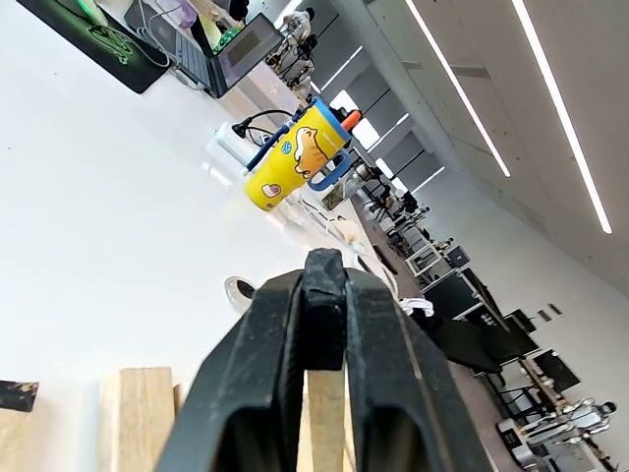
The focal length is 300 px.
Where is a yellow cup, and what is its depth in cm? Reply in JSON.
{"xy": [317, 137], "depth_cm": 49.6}
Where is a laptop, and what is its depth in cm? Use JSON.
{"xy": [219, 71], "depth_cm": 88.1}
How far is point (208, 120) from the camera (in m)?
0.65
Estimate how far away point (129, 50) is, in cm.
54.9
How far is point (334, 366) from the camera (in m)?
0.09
